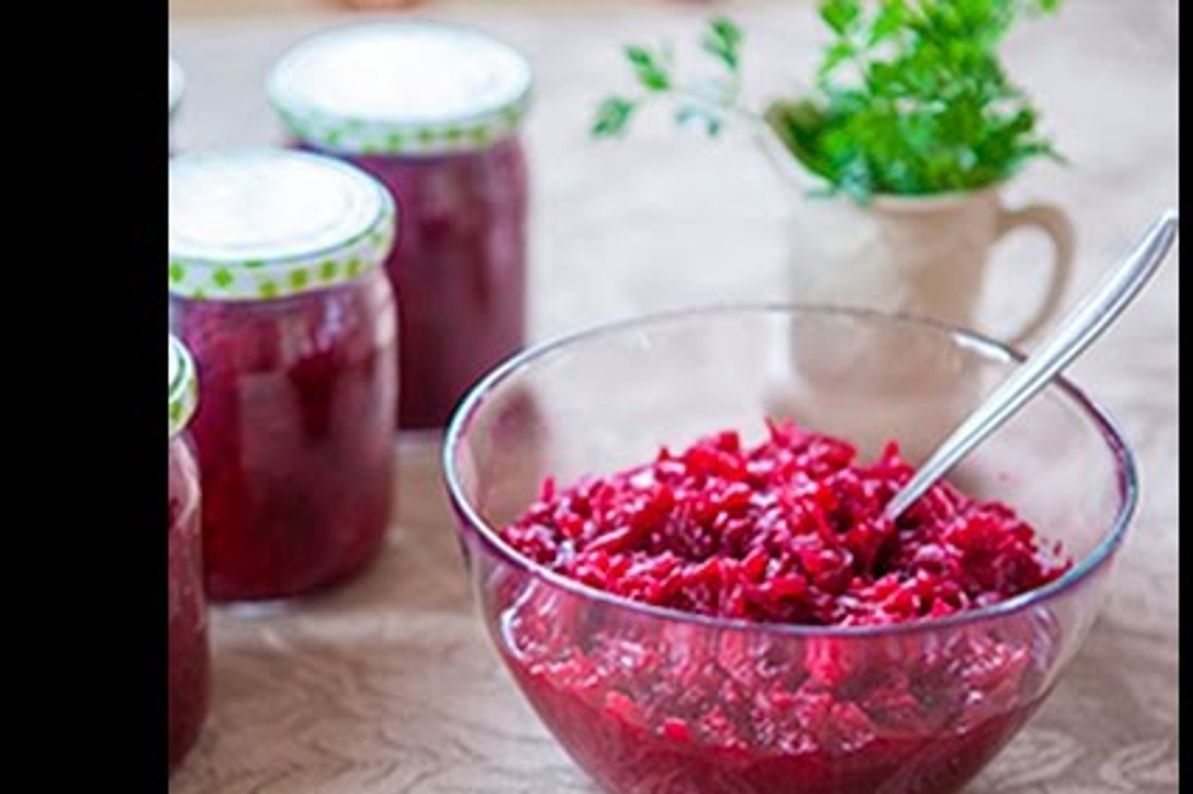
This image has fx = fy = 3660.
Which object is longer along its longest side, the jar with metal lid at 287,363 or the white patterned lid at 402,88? The jar with metal lid, in real size.
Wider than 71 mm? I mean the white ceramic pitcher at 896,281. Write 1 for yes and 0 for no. 1
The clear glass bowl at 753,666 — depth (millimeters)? The camera is 1005 mm from the clear glass bowl at 753,666.
